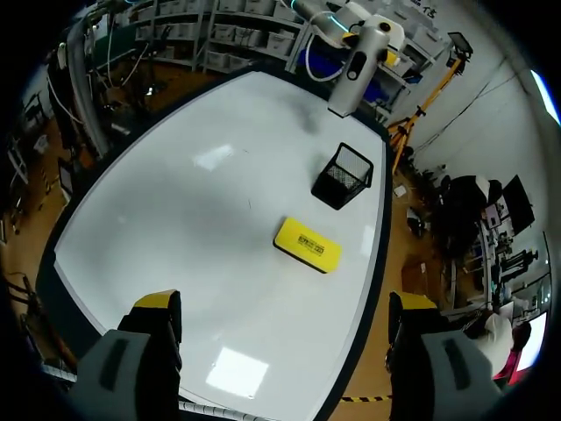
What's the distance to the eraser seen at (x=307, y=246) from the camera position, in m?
0.285 m.
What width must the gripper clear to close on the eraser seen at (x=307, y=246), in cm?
5.5 cm.
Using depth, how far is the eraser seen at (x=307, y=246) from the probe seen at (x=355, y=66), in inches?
12.1 in.
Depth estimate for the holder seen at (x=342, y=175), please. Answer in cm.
30.2 cm.
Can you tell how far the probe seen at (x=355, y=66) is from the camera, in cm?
20.9 cm.
